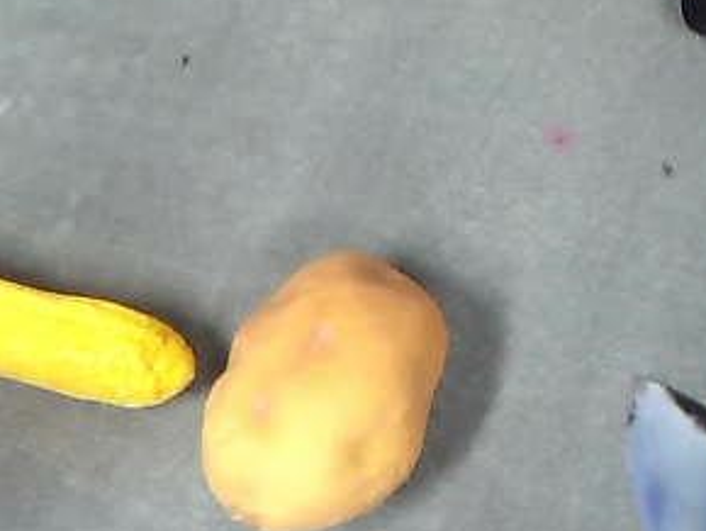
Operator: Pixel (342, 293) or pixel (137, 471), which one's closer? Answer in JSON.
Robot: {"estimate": "pixel (342, 293)"}
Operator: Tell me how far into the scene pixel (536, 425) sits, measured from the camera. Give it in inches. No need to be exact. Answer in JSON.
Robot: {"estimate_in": 14}
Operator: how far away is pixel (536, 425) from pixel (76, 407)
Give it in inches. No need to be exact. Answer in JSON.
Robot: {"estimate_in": 6}
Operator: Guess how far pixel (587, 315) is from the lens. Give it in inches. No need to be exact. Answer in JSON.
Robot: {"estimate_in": 14}
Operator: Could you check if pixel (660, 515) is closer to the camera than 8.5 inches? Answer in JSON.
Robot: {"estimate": true}
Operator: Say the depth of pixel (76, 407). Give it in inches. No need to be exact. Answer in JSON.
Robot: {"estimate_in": 16}
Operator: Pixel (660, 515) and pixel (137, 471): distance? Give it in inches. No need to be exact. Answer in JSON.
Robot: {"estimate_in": 11}
